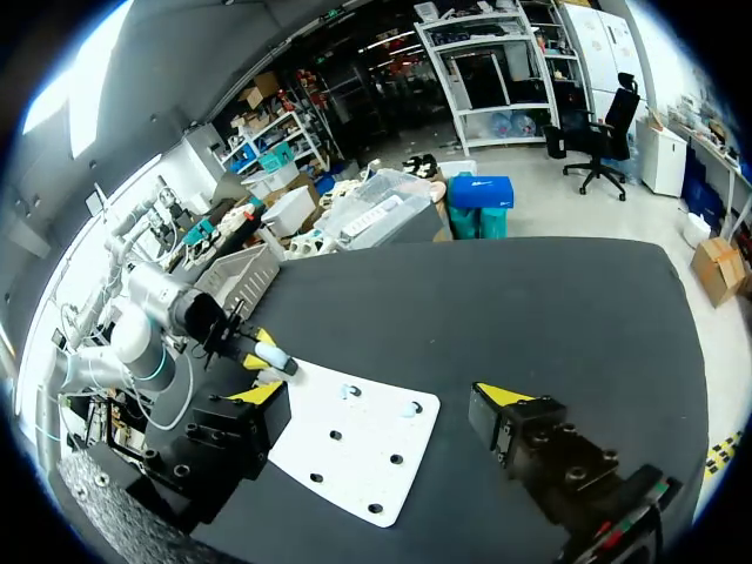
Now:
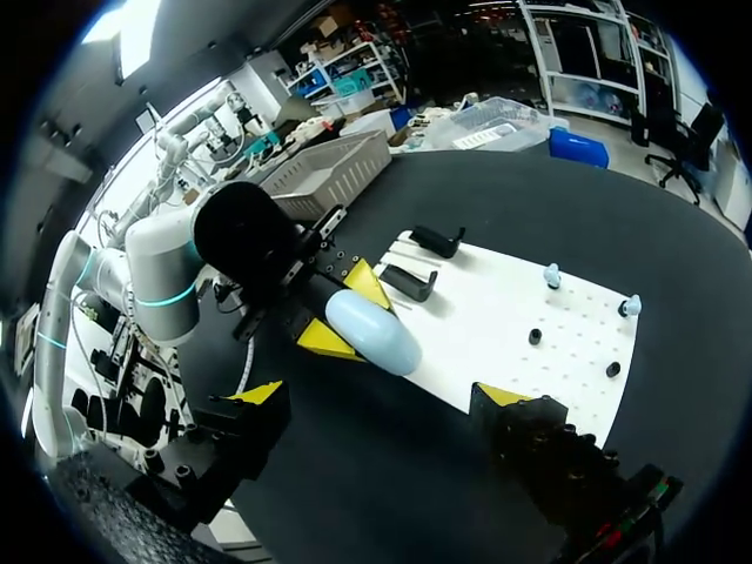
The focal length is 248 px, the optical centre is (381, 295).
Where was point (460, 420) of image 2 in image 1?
[300, 486]
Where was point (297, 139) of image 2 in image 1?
[223, 232]
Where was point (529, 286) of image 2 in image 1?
[341, 394]
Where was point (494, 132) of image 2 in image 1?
[381, 208]
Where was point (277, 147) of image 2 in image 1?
[206, 243]
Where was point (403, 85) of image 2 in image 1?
[325, 151]
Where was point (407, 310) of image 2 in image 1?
hidden
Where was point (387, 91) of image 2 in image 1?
[311, 159]
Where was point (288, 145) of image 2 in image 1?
[215, 240]
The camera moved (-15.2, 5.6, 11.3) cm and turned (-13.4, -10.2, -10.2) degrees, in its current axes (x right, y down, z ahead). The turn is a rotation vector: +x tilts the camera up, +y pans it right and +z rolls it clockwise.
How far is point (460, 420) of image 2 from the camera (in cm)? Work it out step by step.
Same point in image 1: (300, 486)
Lens distortion: too large to triangulate
Depth ≈ 17.6 cm
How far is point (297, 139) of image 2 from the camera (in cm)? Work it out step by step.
Same point in image 1: (223, 232)
Lens distortion: too large to triangulate
Depth ≈ 110.0 cm
